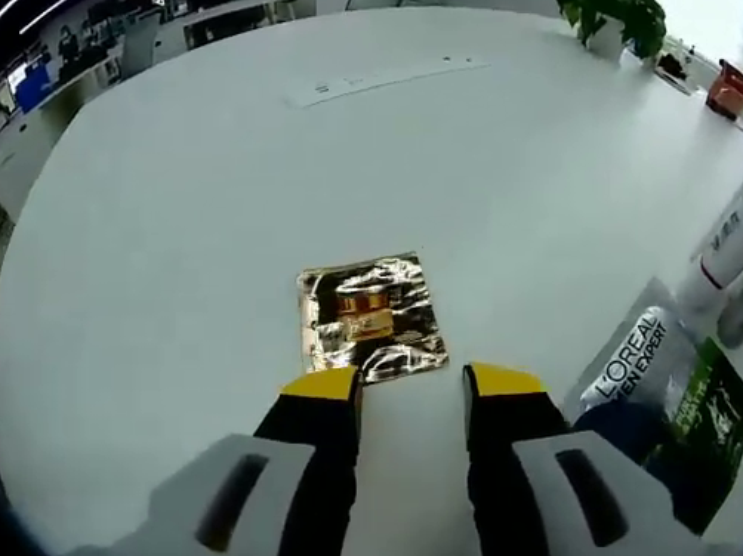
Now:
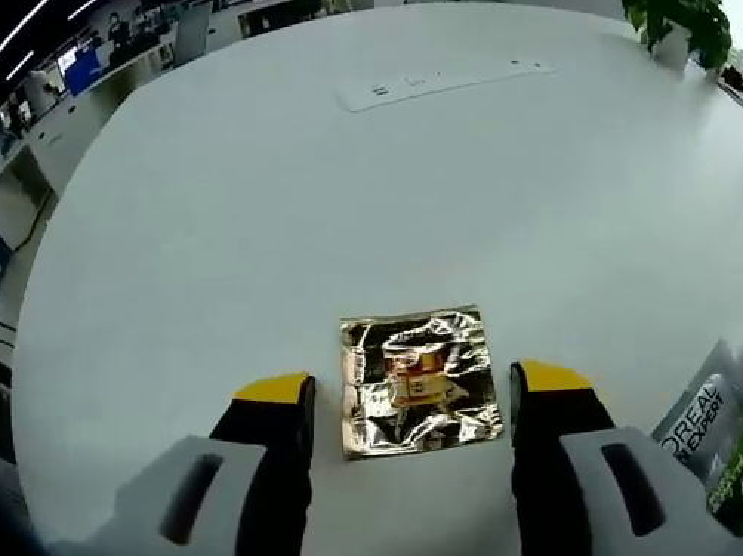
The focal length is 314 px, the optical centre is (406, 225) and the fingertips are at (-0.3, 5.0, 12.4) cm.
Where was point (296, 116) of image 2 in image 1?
[246, 115]
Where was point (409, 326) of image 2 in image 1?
[356, 272]
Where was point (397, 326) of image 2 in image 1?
[345, 273]
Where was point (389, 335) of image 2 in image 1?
[339, 281]
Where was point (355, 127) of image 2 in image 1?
[301, 122]
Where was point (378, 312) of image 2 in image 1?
[328, 265]
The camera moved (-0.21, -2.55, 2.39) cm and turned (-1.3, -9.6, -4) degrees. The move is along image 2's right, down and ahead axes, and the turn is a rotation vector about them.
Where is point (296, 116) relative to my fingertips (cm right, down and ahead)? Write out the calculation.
Match in image 1: (246, 115)
Lens distortion: too large to triangulate
Depth by eye ≈ 27.8 cm
Right of the camera ≈ -10.6 cm
Down from the camera ≈ -10.6 cm
From the fingertips = (right, down, depth) − fingertips = (-10.6, -10.6, 27.8) − (-0.3, 5.0, 12.4) = (-10.3, -15.6, 15.4) cm
If I closed now, would that point be between the fingertips? no
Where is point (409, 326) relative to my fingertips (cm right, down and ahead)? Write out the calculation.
Match in image 1: (356, 272)
Lens distortion: small
With the camera's turn undone = (356, 272) rotated by (1.3, 9.6, 4) degrees = (406, 262)
Disparity in y = 262 − 326 = -64 px
Pixels from centre = 262 − 225 = 37 px
Depth = (focal length × move down − pixels from centre × move ahead) ÷ disparity = (314 × (-2.55) − 37 × 2.39) ÷ (-64) = (-800.7 − 88.43) ÷ (-64) = -889.13 ÷ (-64) = 13.9 cm
Right of the camera = (x − centre x) × depth ÷ focal length = (409 − 406) × 13.9 ÷ 314 = 0.1 cm
Down from the camera = (y − centre y) × depth ÷ focal length = (326 − 225) × 13.9 ÷ 314 = 4.5 cm
From the fingertips = (right, down, depth) − fingertips = (0.1, 4.5, 13.9) − (-0.3, 5.0, 12.4) = (0.4, -0.5, 1.5) cm
If I closed now, would that point be between the fingertips? maybe
